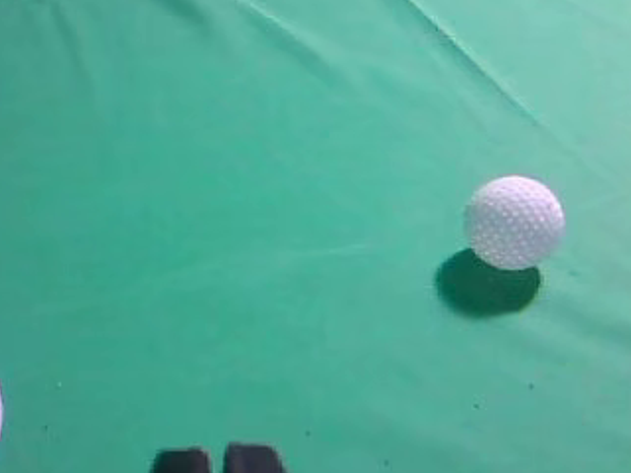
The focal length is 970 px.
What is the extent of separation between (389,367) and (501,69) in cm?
25.8

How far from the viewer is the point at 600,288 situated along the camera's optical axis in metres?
0.425

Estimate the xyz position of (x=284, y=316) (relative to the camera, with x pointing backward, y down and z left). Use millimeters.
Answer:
(-401, 33, 13)

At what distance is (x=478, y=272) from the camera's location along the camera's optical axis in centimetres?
43.0

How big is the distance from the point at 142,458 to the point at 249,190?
171 mm

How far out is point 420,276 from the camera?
1.397ft

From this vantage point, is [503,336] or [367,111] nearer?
[503,336]

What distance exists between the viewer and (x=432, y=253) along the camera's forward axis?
44.0cm

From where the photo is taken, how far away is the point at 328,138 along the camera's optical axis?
51.2 cm

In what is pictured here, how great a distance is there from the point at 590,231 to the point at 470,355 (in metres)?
0.104

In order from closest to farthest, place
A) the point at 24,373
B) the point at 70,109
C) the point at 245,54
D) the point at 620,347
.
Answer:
the point at 24,373, the point at 620,347, the point at 70,109, the point at 245,54

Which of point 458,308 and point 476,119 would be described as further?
point 476,119

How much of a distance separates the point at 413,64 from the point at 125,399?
11.88 inches

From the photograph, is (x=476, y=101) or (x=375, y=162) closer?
(x=375, y=162)

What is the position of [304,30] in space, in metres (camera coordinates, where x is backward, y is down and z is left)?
(-0.612, -0.128, 0.007)

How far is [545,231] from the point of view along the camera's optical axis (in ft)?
1.340

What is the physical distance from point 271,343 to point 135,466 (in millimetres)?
80

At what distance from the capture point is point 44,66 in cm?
56.8

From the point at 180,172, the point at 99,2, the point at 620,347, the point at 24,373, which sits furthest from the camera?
the point at 99,2

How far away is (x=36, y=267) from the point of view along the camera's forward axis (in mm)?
419

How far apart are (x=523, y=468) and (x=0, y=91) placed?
1.171ft

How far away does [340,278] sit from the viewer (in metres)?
0.422

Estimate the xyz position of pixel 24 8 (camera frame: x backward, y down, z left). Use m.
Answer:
(-0.627, -0.150, 0.191)
